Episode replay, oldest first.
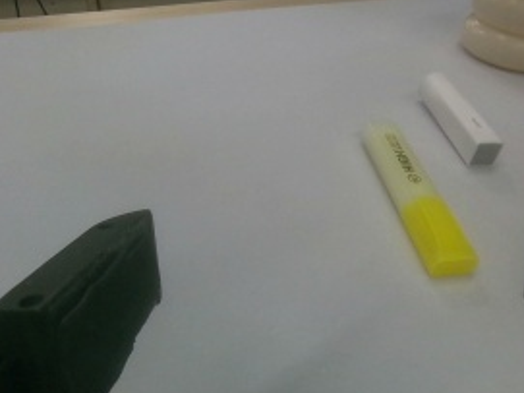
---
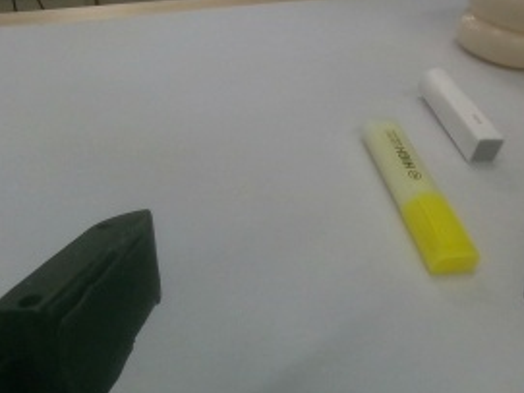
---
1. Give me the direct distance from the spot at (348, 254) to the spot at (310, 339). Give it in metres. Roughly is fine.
0.05m
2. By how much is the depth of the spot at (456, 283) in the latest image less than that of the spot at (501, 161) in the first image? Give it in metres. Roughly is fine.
0.08m
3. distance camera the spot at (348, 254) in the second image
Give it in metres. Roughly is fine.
0.20m
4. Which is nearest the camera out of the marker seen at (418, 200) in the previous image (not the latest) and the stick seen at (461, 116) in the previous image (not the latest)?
the marker
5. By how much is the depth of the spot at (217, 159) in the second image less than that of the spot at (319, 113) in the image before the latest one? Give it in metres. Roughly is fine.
0.05m
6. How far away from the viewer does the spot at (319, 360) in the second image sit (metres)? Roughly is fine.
0.16m
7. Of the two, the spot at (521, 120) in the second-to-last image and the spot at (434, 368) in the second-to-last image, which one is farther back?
the spot at (521, 120) in the second-to-last image
